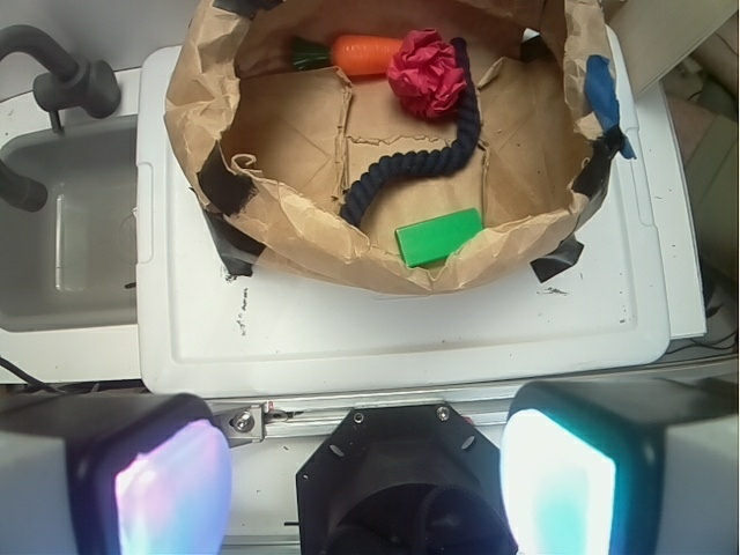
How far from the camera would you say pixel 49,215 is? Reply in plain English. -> Maybe 382 mm.
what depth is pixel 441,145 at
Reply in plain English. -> It's roughly 293 mm from the lens.
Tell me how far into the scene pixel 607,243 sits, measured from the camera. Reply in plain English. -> It's 286 mm away.
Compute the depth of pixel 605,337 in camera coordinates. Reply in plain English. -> Somewhere near 279 mm.
